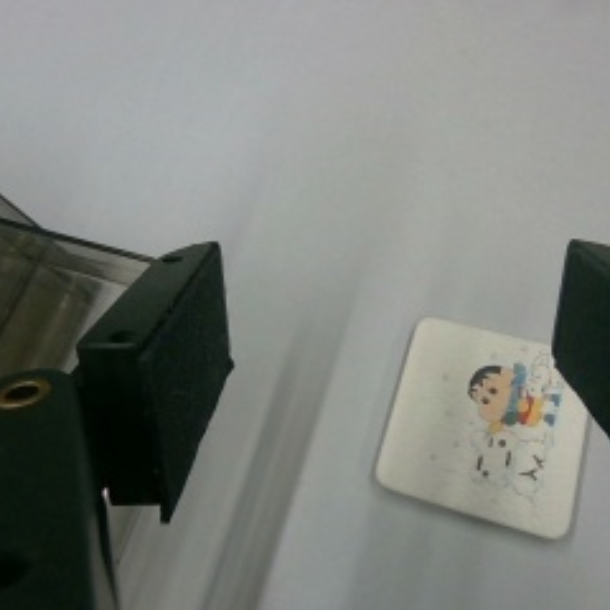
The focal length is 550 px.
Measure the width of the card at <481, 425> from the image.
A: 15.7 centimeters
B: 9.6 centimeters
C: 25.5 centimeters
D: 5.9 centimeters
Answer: D
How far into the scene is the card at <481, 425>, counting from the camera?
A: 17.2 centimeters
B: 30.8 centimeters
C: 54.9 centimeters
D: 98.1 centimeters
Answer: A
